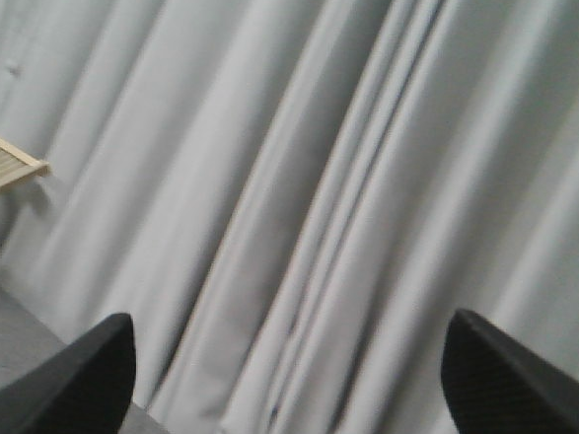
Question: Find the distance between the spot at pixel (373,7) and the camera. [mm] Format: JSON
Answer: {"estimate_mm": 650}

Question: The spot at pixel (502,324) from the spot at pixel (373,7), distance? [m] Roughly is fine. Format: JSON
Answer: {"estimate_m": 0.43}

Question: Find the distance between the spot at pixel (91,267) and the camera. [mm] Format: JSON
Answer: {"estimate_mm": 838}

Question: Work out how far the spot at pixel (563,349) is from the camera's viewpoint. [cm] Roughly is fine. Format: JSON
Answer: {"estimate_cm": 50}

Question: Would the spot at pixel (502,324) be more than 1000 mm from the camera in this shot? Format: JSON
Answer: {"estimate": false}

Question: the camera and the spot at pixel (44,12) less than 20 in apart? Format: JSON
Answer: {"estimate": false}

